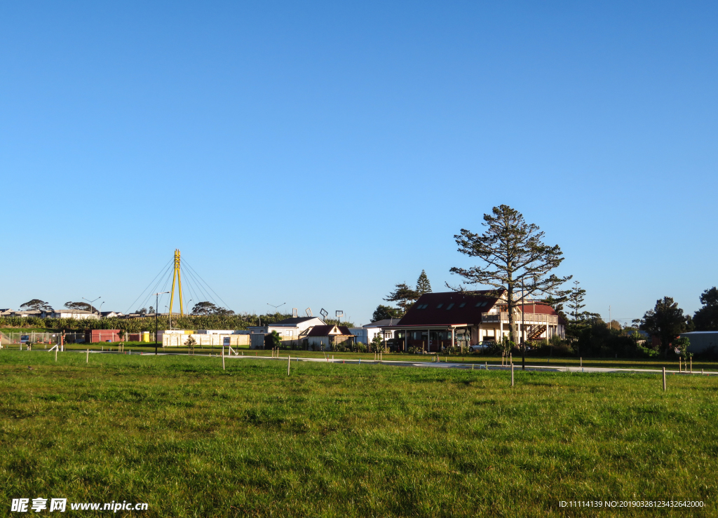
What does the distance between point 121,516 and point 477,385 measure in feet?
53.8

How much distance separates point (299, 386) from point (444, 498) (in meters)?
14.1

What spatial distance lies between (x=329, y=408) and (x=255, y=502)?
7.78 metres

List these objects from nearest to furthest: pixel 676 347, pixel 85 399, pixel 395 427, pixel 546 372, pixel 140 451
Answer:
1. pixel 140 451
2. pixel 395 427
3. pixel 85 399
4. pixel 546 372
5. pixel 676 347

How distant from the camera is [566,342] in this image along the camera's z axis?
203 feet

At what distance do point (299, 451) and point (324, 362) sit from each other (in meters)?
30.6

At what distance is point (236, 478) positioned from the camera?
8797mm

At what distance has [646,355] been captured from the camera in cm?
5562

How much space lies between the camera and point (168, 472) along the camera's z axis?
9.05 metres

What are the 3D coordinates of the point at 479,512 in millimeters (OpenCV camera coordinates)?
(1503, 3155, 7215)

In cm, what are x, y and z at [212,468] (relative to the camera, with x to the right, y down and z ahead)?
(-232, 332, 920)

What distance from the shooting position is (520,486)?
8.16m

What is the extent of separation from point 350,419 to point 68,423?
256 inches

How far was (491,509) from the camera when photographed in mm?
7371

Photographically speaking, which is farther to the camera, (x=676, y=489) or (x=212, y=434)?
(x=212, y=434)

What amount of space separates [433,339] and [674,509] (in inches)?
2548

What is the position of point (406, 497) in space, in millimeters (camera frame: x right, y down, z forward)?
(641, 3226, 7855)

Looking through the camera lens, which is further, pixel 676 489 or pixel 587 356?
pixel 587 356

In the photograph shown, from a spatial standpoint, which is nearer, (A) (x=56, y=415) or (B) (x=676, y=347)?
(A) (x=56, y=415)

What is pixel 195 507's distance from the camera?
7645mm

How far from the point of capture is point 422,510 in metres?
7.34

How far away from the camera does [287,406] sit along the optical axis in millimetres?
15656

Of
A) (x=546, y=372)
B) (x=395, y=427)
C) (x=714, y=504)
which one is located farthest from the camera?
(x=546, y=372)
